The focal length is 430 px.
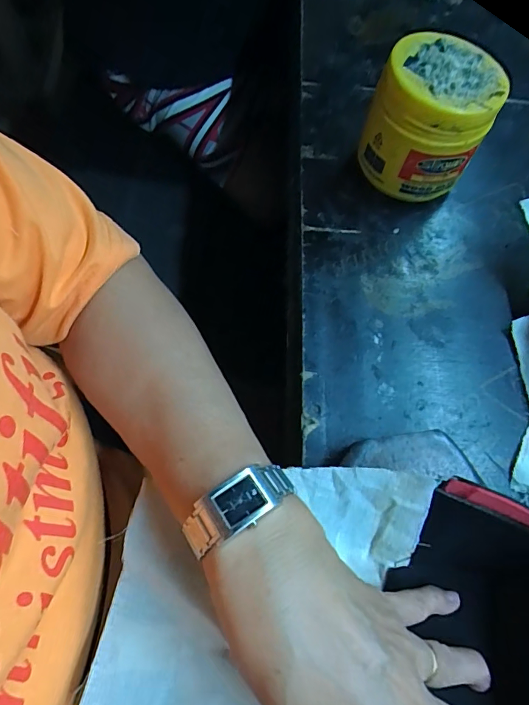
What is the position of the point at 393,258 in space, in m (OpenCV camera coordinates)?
(0.109, -0.079, 0.366)

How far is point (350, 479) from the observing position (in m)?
0.25

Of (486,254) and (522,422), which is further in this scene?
(486,254)

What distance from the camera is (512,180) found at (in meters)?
0.39

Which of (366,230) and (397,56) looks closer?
(397,56)

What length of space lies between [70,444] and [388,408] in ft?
0.70

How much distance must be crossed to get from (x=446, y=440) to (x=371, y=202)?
8.46 inches

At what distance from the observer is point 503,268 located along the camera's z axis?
36.7 cm

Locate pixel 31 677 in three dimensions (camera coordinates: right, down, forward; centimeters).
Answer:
(-10.9, 15.2, 20.3)

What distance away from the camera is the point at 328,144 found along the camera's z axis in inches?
15.77

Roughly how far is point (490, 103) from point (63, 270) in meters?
0.30

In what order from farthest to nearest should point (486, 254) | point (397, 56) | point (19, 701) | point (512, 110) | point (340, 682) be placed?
point (512, 110) → point (486, 254) → point (397, 56) → point (19, 701) → point (340, 682)

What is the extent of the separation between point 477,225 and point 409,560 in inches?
11.17

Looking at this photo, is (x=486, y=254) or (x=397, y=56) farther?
(x=486, y=254)

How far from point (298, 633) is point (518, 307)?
30.3 cm

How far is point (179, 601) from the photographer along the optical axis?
0.783 feet

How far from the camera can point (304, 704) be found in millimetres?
168

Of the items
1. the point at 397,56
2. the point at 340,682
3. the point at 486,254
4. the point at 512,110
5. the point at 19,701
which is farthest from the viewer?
the point at 512,110

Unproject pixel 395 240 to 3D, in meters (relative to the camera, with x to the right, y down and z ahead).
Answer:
(0.113, -0.096, 0.372)

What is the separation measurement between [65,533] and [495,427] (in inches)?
11.44

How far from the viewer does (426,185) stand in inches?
13.87

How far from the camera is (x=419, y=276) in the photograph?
361mm

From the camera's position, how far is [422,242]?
0.37 metres
